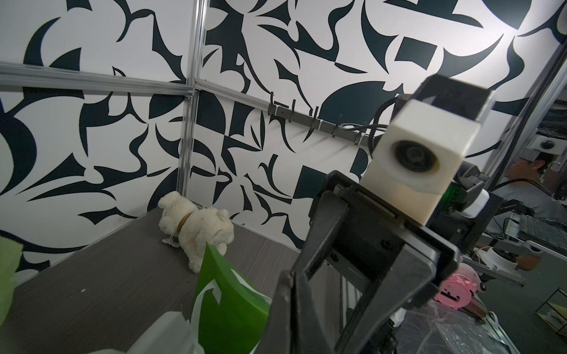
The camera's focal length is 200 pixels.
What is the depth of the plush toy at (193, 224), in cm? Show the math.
Physical size ≈ 24.8 cm
Edge pixels: (165, 195), (223, 254)
Size in pixels = √((223 - 165)² + (254 - 195)²) = 83 px
Distance = focal length · physical size / size in pixels = 200 · 24.8 / 83 = 59.8 cm
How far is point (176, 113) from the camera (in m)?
0.741
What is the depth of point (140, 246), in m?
0.587
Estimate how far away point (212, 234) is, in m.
0.564
